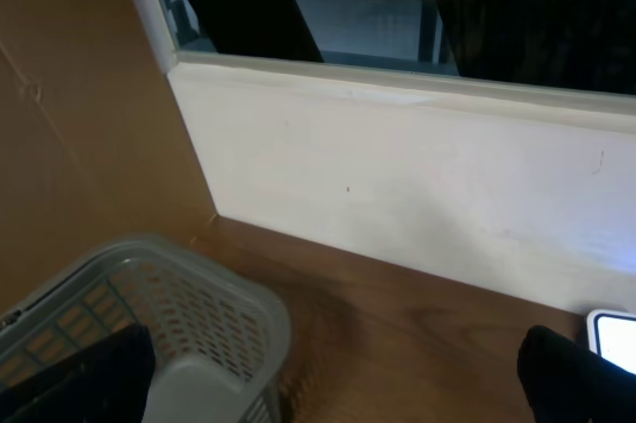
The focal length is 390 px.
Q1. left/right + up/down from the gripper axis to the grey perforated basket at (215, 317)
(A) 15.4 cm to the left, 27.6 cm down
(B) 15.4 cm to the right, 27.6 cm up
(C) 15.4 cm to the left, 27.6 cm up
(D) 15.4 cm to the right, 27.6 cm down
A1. A

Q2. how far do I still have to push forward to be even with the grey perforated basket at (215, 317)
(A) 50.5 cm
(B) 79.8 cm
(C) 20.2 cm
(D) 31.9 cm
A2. D

